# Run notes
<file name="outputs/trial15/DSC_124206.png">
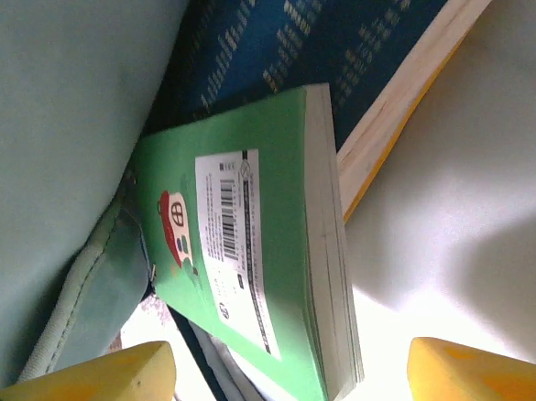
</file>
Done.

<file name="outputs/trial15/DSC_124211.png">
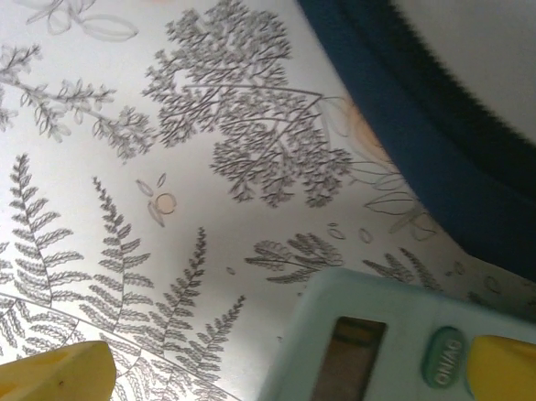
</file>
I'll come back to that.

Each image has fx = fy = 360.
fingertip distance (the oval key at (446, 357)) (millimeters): 44
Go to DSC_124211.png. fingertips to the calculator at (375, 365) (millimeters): 22
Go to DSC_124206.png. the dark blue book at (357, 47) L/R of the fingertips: right
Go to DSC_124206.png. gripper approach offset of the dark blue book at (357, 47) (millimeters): 27
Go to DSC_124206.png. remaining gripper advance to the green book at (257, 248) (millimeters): 19
